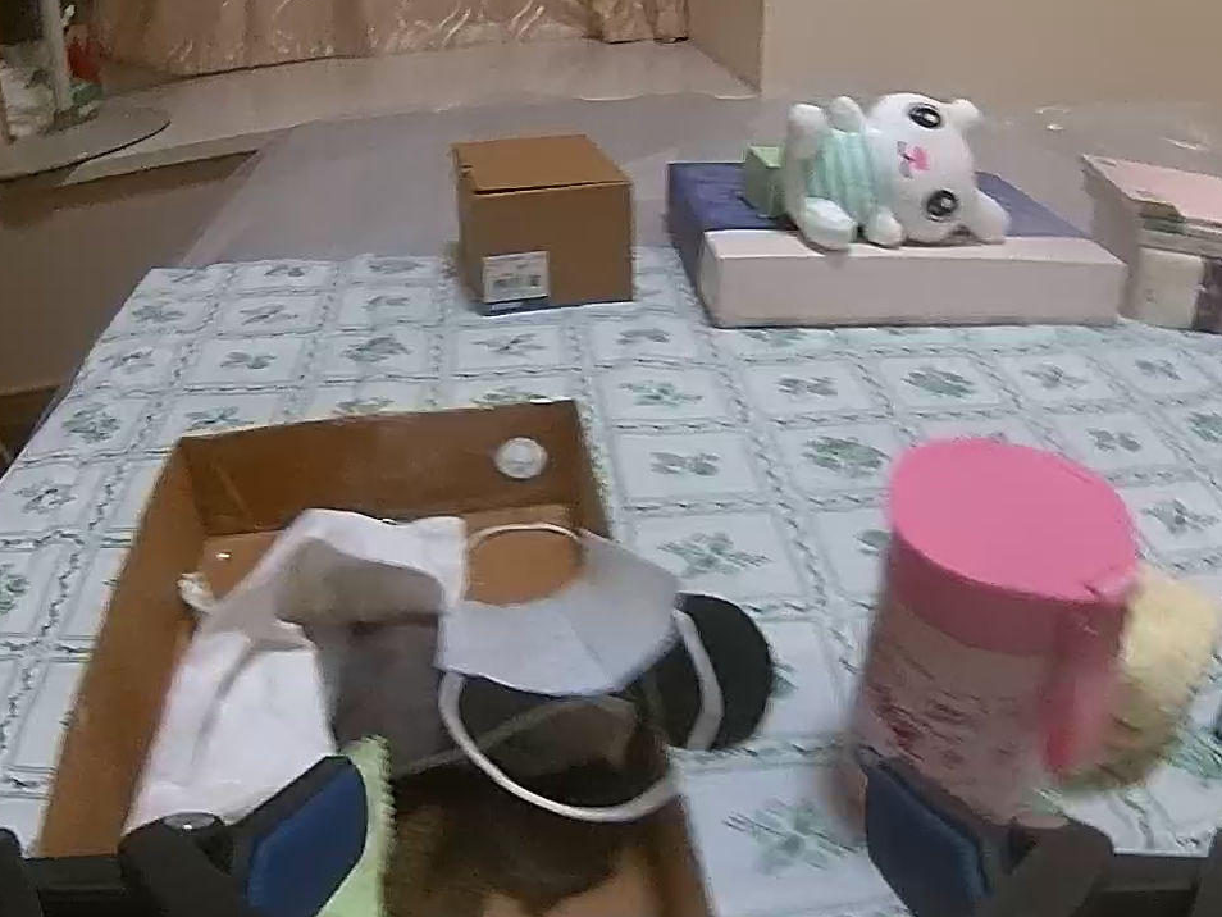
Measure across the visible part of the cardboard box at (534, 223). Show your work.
Actual size: about 13.1 cm
Endpoints: (460, 228), (632, 218)
Size in pixels = sqrt((632 - 460)^2 + (228 - 218)^2) = 172 px
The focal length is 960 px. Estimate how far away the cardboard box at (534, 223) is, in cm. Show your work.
Depth = focal length * actual size / size in pixels = 960 * 13.1 / 172 = 73.1 cm
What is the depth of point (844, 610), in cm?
46.0
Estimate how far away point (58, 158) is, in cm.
134.3
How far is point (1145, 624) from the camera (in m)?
0.342
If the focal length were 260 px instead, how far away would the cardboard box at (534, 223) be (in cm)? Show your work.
Depth = focal length * actual size / size in pixels = 260 * 13.1 / 172 = 19.8 cm
